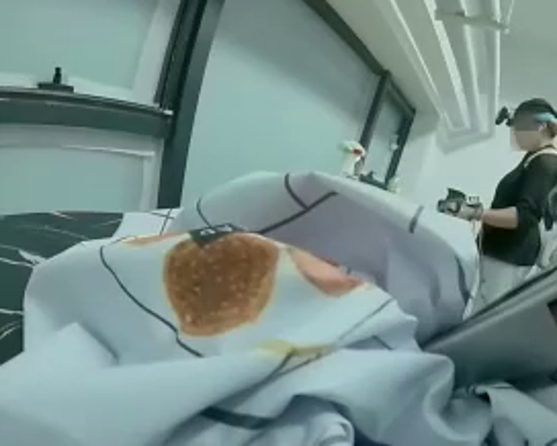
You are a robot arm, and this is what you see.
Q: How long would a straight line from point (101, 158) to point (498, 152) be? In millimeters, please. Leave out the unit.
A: 4010
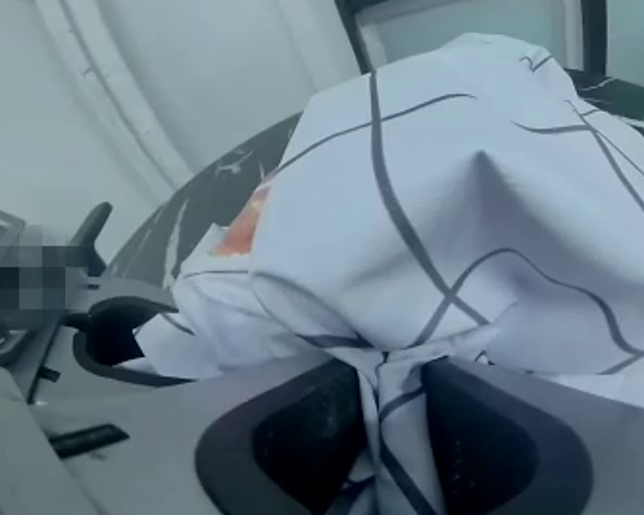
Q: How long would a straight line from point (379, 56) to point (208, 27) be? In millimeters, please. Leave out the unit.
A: 630
